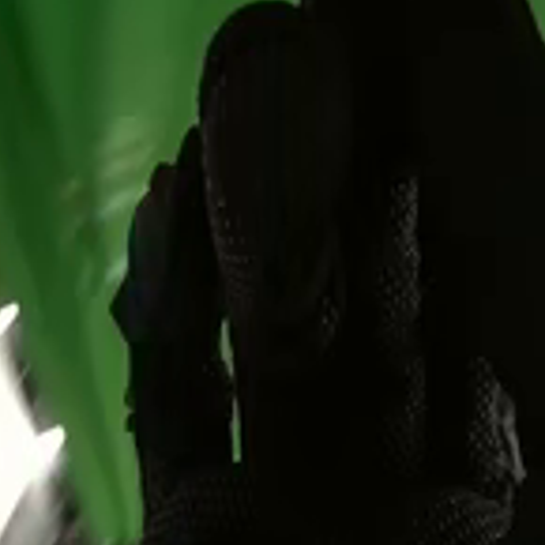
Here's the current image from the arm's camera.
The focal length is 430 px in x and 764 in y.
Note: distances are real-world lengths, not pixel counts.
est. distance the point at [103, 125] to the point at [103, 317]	0.33 metres
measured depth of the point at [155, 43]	1.20 metres
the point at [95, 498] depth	1.46 metres
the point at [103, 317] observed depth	1.34 metres
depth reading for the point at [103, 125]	1.23 metres
